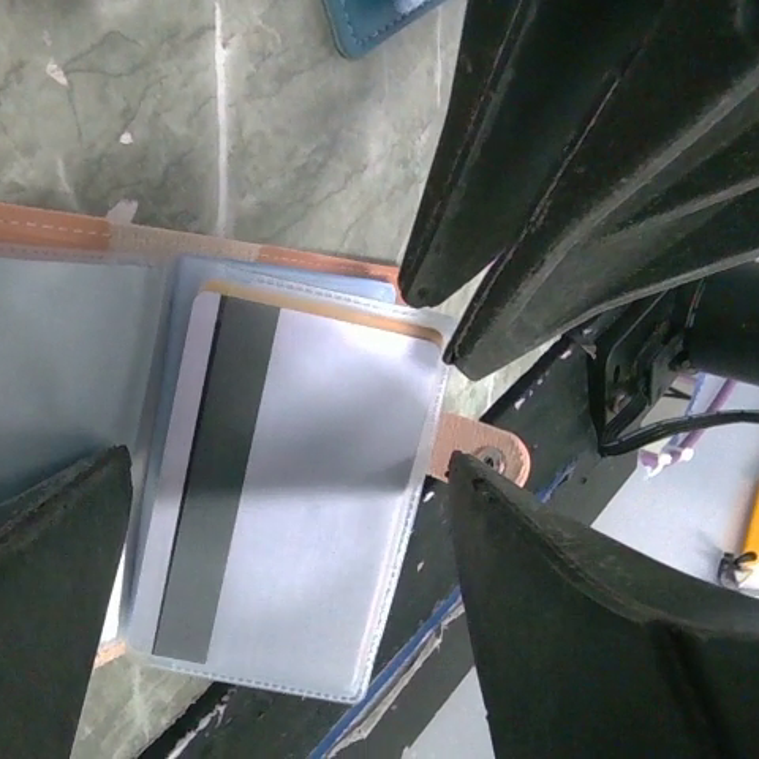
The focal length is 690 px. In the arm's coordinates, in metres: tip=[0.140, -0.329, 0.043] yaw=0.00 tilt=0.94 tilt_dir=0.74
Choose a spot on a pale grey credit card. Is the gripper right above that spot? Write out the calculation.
Pale grey credit card: pixel (310, 475)
Spot straight below the gripper: (286, 463)
Offset right in the picture: about 0.004 m
Offset up in the picture: about -0.002 m
Picture right, in the arm's axes = (cos(yaw), sin(yaw)) = (cos(0.00), sin(0.00)) = (1.000, 0.000)
Picture up, in the arm's axes = (-sin(yaw), cos(yaw)) = (0.000, 1.000)
Move = offset right * picture right + offset up * picture up = 0.004 * (1.000, 0.000) + (-0.002) * (0.000, 1.000) = (0.004, -0.002) m
Goal = tip + move = (0.140, -0.329) + (0.004, -0.002) = (0.144, -0.331) m
Length of the move = sqrt(0.004^2 + (-0.002)^2) = 0.004 m
Lined up (within 0.02 m)? 0.004 < 0.02, so yes
